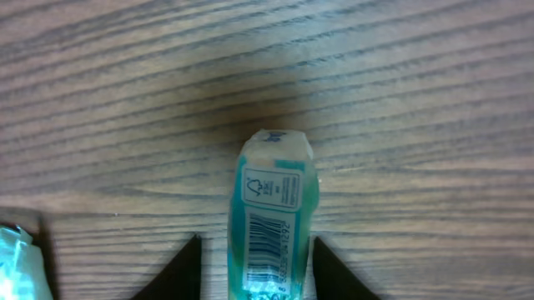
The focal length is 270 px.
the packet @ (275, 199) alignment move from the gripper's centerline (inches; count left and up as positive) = (-0.1, +1.0)
